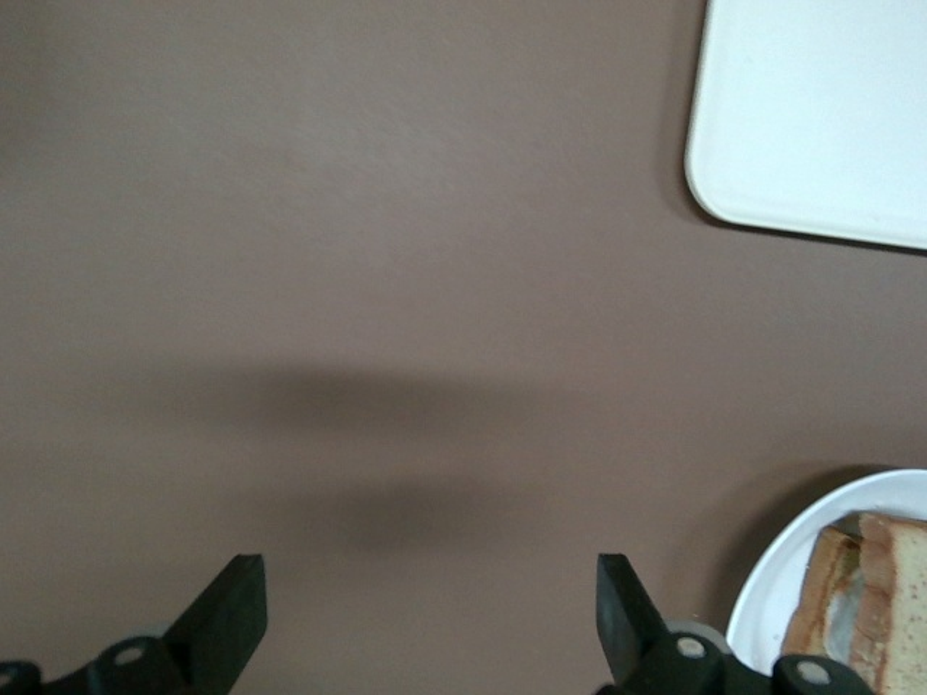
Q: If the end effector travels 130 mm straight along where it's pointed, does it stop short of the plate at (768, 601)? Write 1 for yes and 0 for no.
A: 1
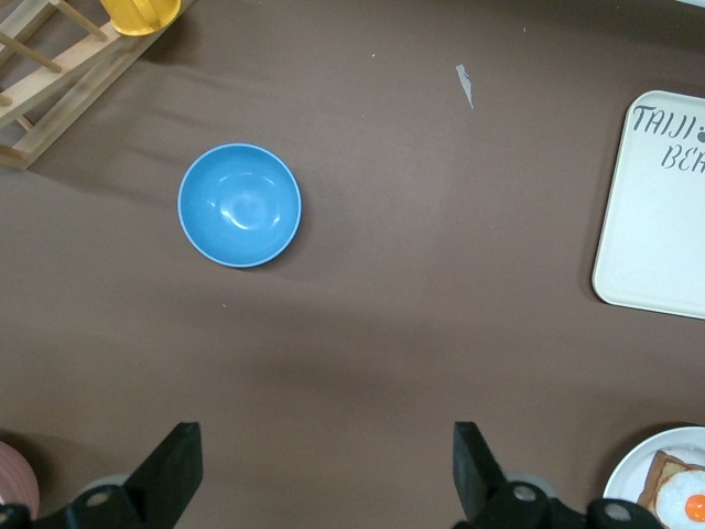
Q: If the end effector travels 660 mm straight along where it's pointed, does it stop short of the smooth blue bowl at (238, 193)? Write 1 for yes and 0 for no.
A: 0
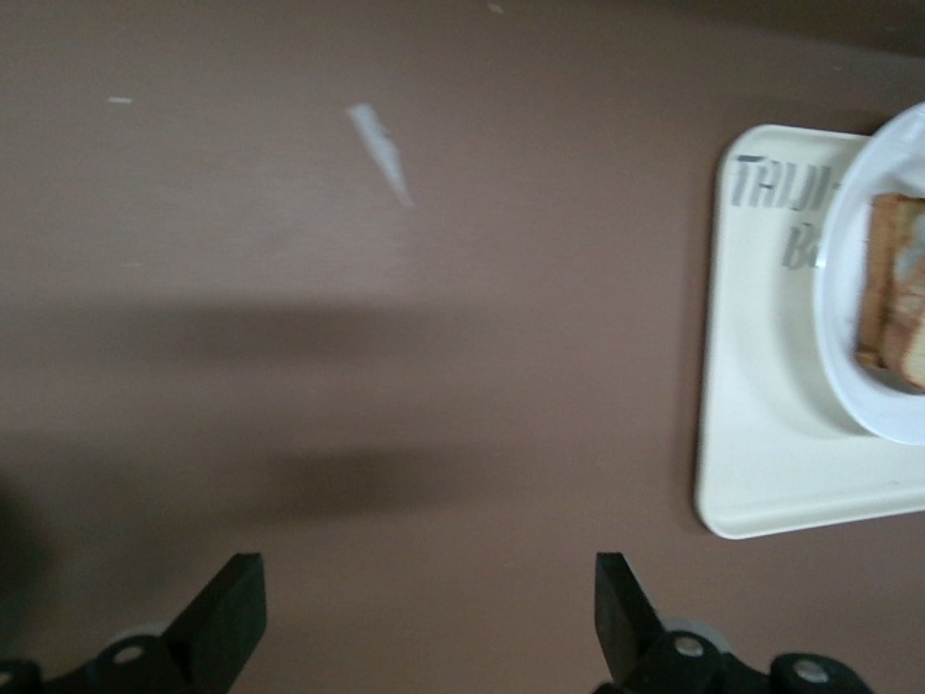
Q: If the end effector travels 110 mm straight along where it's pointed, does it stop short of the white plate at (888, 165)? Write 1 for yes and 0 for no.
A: 1
